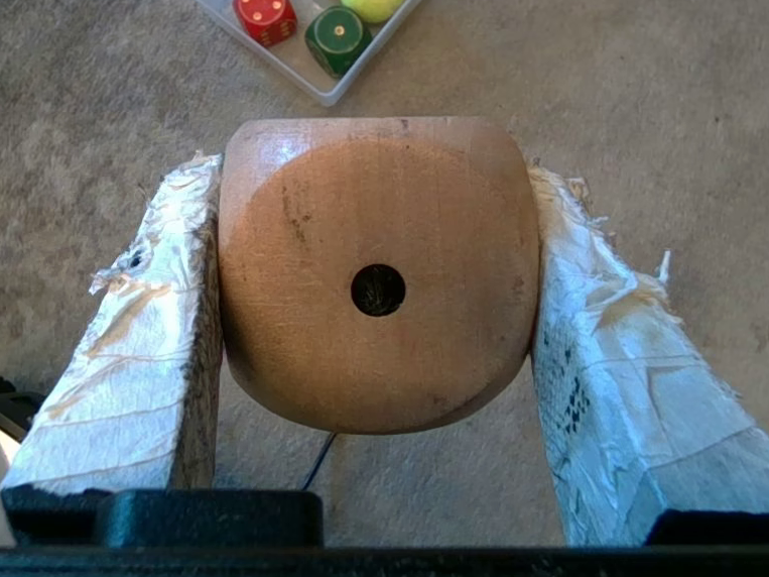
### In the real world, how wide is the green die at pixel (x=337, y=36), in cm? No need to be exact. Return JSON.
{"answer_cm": 6}

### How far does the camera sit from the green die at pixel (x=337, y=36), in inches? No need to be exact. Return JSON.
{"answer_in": 24}

